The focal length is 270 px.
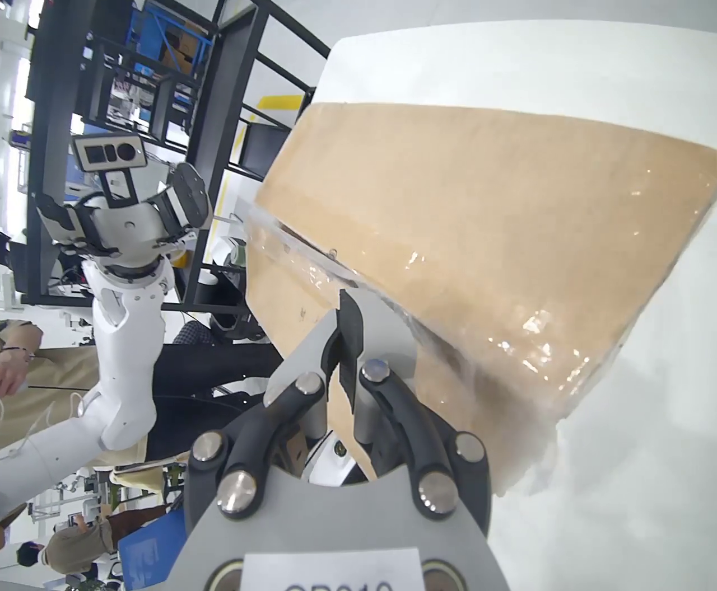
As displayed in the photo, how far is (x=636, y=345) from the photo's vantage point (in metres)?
0.200

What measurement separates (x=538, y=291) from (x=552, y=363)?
2.9 cm

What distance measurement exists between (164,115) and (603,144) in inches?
70.72

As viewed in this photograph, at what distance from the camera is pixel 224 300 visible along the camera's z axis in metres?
1.375

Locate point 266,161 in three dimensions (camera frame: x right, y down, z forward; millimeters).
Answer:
(-572, -904, 1829)

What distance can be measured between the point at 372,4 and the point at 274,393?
2195 mm

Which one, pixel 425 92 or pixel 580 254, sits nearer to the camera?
pixel 580 254

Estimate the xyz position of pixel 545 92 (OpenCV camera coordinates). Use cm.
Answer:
(20.4, -21.0, 25.8)

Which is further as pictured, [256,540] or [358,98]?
[358,98]

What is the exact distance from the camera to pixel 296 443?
7.5 cm

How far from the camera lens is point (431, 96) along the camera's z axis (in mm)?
359

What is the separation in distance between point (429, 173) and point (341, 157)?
8.9 centimetres

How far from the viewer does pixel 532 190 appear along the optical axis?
0.393ft

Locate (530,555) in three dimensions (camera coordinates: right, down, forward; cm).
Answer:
(17.6, 25.4, 23.9)

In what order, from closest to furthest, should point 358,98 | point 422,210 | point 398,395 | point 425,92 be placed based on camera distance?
point 398,395 < point 422,210 < point 425,92 < point 358,98

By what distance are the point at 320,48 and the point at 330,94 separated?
0.268 meters

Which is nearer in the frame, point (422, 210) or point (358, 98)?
point (422, 210)

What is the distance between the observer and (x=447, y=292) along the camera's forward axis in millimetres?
130

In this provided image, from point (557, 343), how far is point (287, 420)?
9.6 centimetres

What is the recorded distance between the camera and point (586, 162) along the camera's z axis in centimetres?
10.9

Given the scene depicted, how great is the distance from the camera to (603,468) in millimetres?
207

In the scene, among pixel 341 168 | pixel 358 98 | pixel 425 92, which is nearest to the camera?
pixel 341 168

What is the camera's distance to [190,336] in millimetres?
1253
